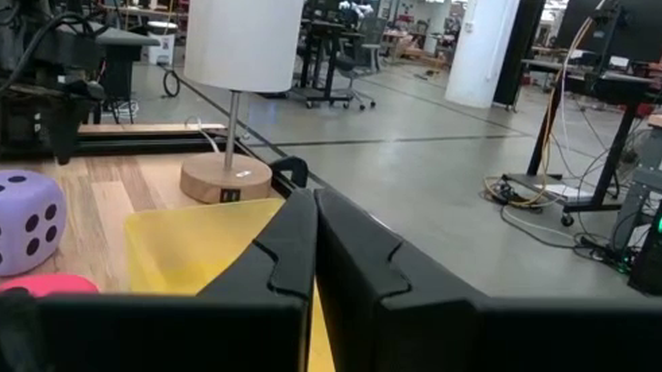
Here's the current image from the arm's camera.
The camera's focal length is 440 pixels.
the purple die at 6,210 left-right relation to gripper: Left
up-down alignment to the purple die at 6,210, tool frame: Down by 15.4cm
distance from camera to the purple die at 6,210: 40.0cm
